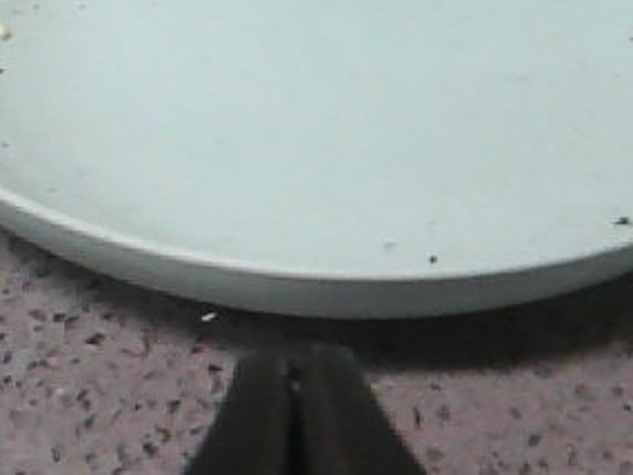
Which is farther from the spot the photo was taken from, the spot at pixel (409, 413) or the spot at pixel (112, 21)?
the spot at pixel (112, 21)

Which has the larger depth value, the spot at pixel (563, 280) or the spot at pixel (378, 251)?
the spot at pixel (378, 251)

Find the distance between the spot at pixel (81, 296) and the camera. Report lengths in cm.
18.3 cm

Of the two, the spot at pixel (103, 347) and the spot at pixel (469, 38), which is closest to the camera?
the spot at pixel (103, 347)

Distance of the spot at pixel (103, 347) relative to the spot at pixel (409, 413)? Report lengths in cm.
4.9 cm

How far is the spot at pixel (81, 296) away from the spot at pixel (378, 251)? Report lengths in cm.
5.1 cm

